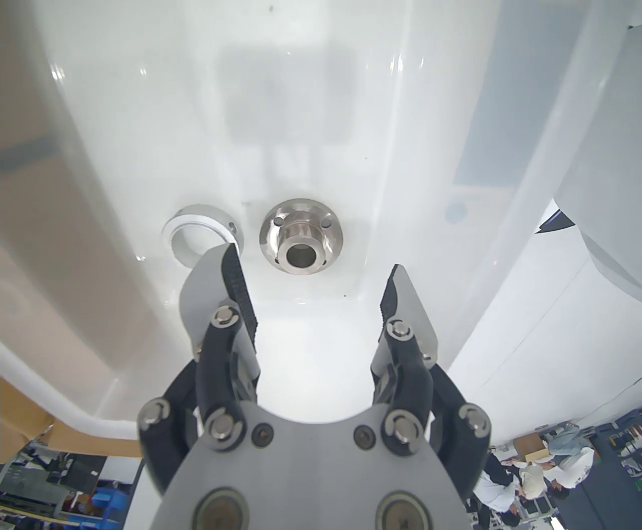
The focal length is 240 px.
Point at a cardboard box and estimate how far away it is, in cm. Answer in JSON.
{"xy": [531, 449], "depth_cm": 251.3}
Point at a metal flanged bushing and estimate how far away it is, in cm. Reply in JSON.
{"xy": [302, 236], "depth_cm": 14.3}
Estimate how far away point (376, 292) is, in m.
0.20
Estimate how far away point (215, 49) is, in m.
0.11
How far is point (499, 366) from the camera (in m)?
1.70
